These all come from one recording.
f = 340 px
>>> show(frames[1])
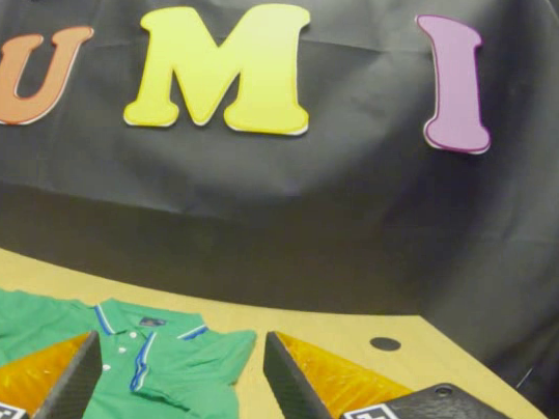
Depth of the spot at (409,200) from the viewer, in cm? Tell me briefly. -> It's about 56.1 centimetres away.
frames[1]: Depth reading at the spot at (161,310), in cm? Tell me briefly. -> Roughly 49.7 centimetres from the viewpoint.
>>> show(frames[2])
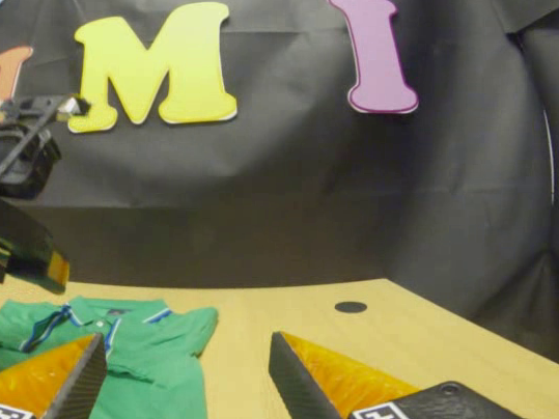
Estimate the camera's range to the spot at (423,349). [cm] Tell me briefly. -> Somewhere near 36.4 centimetres.
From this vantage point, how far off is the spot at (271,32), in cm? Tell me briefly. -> 58.4 centimetres.
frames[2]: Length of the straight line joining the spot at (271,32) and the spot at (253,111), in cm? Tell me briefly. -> 20.4 centimetres
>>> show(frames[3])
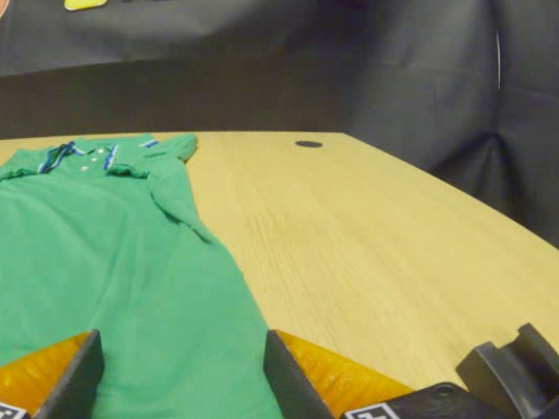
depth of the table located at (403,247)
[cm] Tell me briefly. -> Approximately 29.9 centimetres.
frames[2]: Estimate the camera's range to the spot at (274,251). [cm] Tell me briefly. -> Its depth is about 62.7 centimetres.
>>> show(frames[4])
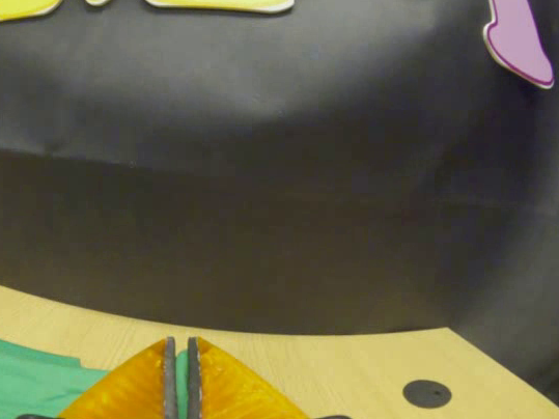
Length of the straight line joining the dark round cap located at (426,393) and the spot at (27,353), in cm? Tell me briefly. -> Just about 36.8 centimetres.
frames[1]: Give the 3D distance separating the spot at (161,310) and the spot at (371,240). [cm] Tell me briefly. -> Approximately 38.4 centimetres.
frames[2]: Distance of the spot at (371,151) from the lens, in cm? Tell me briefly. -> Looks like 59.5 centimetres.
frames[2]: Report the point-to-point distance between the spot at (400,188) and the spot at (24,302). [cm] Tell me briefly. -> About 72.5 centimetres apart.
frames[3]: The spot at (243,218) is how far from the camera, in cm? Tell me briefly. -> Roughly 33.3 centimetres from the viewpoint.
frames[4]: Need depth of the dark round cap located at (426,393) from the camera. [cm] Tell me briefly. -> 25.3 centimetres, roughly.
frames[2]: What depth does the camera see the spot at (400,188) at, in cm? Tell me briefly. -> Somewhere near 61.4 centimetres.
